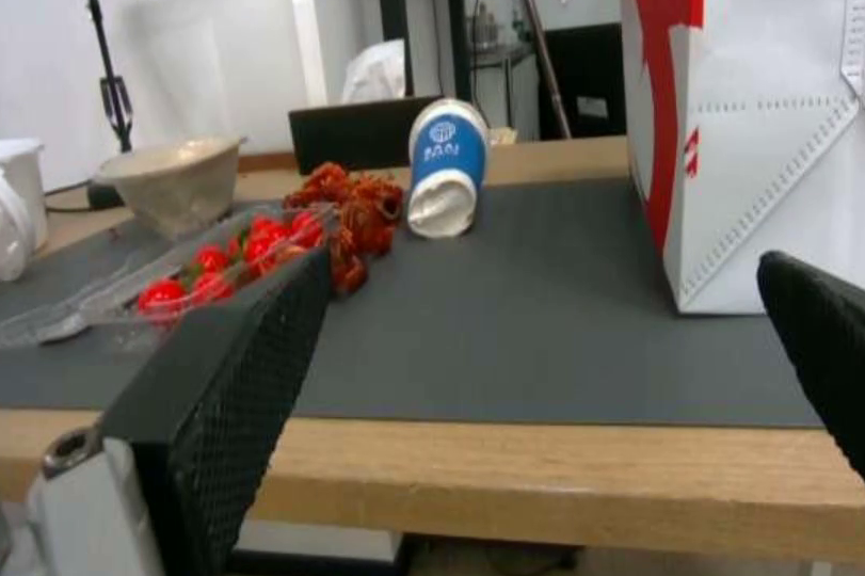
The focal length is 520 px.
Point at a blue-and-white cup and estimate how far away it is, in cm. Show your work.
Position in the image: (449, 129)
Edges: (412, 167), (484, 169)
Apparent span = sqrt((484 - 412)**2 + (169 - 167)**2) = 72 px
True span ~ 7.3 cm
Depth = focal length * true span / apparent span = 520 * 7.3 / 72 = 52.7 cm
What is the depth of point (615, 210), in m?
0.52
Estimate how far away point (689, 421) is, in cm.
24.2
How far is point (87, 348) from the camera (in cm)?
37.6
